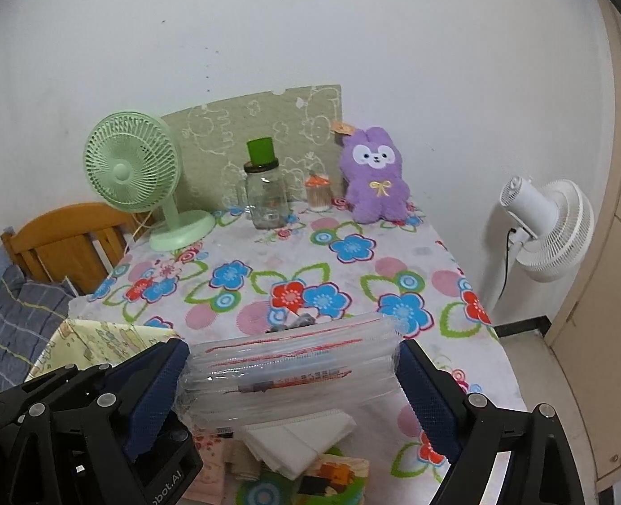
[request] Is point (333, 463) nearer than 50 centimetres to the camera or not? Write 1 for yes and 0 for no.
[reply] 1
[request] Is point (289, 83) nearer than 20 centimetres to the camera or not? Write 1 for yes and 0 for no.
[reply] 0
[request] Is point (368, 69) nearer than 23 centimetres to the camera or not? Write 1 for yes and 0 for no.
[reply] 0
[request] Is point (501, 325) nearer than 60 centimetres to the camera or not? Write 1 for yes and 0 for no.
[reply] 0
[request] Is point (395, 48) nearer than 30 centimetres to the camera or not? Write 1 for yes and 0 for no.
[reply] 0
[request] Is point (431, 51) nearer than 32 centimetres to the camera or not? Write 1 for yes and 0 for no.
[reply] 0
